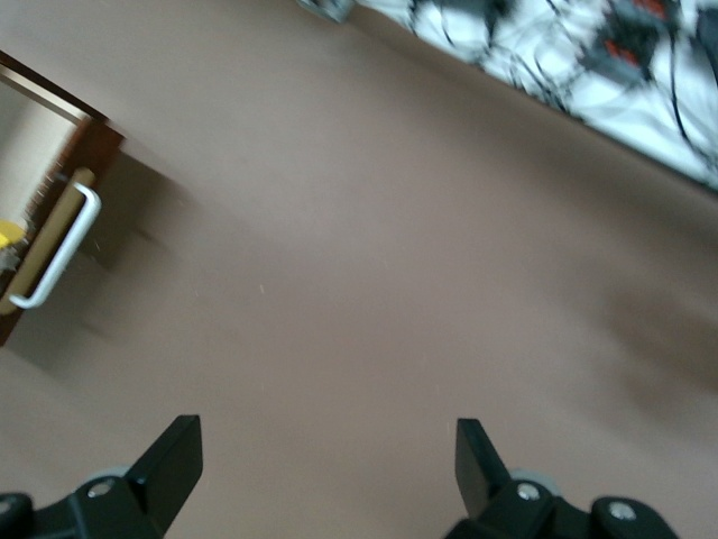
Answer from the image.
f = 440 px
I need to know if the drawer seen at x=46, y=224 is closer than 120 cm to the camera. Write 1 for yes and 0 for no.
1
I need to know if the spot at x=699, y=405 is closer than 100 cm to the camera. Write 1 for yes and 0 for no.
1
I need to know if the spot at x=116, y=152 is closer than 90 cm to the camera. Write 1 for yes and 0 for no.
1
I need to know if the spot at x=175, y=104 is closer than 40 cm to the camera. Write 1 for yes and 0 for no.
0
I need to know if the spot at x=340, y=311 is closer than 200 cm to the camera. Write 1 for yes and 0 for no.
1
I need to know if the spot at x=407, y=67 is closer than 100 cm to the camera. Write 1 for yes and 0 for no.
1
